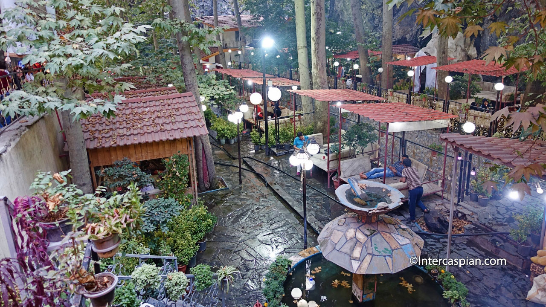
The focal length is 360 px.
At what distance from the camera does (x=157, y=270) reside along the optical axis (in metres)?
6.72

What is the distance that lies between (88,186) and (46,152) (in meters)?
1.16

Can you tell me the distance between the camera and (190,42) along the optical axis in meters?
11.7

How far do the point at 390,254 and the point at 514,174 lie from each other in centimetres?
250

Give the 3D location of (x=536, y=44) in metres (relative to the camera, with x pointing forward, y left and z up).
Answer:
(4.89, -3.59, 1.48)

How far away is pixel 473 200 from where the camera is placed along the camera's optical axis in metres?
11.0

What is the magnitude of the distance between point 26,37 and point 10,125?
159 centimetres

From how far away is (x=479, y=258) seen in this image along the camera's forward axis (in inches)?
335

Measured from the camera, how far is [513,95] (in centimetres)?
1866

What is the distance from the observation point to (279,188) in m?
12.9

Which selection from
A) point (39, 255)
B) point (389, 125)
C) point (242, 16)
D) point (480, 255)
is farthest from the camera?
point (242, 16)

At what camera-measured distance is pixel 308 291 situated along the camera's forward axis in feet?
25.6

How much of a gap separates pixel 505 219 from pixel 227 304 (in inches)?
309

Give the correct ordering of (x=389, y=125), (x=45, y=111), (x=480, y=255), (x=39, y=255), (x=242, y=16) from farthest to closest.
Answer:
(x=242, y=16) → (x=389, y=125) → (x=480, y=255) → (x=45, y=111) → (x=39, y=255)

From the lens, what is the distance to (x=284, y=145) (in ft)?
56.0

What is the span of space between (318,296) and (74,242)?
5.62 metres

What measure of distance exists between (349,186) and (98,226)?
17.5ft

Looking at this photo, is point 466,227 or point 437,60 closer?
point 466,227

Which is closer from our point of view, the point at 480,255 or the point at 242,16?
the point at 480,255

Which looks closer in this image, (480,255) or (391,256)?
(391,256)

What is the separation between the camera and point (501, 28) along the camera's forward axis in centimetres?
517

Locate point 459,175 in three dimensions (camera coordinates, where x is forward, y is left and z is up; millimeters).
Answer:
(11109, -5765, -679)

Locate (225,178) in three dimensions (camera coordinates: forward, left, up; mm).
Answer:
(14141, 1870, -998)
